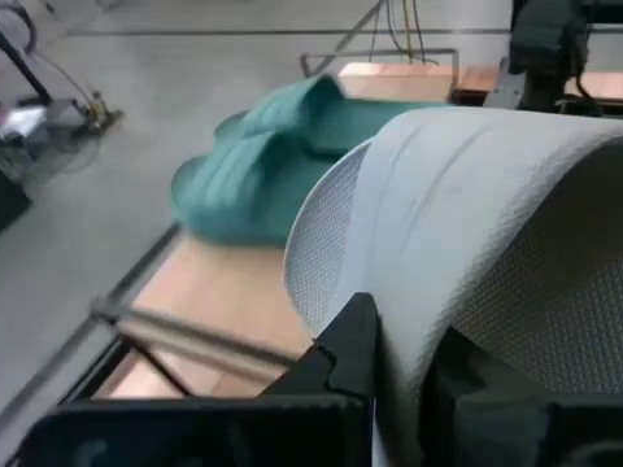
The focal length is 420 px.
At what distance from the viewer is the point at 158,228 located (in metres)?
2.066

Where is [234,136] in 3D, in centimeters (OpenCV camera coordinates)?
(-8.2, -10.3, 45.6)

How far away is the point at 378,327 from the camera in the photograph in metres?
0.088

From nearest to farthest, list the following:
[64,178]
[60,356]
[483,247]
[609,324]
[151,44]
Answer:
[483,247] < [609,324] < [60,356] < [64,178] < [151,44]

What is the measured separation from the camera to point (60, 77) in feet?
11.253

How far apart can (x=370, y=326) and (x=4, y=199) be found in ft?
9.241

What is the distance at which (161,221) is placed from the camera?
210.0cm

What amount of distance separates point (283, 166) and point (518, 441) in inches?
14.11

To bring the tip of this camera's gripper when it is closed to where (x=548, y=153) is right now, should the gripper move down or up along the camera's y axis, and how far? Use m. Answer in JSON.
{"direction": "up", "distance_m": 0.034}

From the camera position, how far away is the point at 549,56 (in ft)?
1.509

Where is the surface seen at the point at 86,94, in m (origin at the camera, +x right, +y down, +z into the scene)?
(-1.633, -1.015, 3.170)

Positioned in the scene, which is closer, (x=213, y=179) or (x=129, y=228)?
(x=213, y=179)

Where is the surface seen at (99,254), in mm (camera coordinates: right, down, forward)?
(-998, 102, 2049)

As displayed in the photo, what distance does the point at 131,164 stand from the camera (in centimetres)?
253.6

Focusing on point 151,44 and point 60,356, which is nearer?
point 60,356

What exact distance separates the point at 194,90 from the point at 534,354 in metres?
3.177

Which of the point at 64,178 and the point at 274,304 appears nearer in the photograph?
the point at 274,304

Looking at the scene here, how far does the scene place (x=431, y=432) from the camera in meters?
0.065

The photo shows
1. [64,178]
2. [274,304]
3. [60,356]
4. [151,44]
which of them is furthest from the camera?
[151,44]

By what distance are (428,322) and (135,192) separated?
245.1 centimetres

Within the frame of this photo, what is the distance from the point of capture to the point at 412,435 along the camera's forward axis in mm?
73

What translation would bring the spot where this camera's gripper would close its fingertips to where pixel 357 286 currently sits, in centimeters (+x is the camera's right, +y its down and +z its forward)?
(-0.5, -0.5, 0.9)

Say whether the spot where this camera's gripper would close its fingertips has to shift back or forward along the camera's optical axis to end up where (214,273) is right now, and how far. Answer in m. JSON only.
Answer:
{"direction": "forward", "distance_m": 0.260}

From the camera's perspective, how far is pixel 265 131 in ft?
1.344

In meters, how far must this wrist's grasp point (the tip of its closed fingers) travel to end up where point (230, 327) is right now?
0.237

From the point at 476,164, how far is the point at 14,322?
2.263 m
